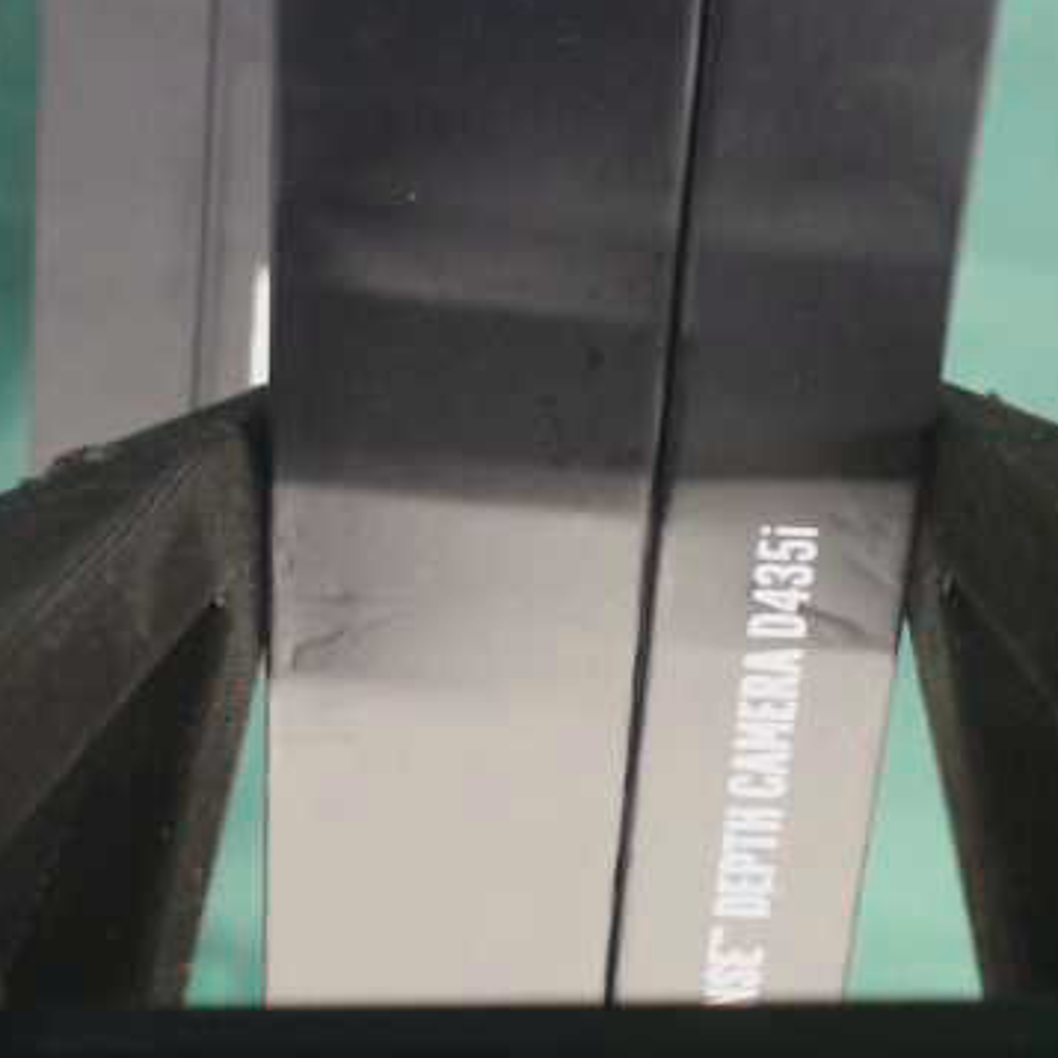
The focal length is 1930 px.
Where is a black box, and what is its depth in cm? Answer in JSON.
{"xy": [635, 318], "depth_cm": 14.1}
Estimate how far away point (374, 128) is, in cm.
13.5
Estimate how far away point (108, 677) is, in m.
0.113
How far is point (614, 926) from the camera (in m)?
0.164
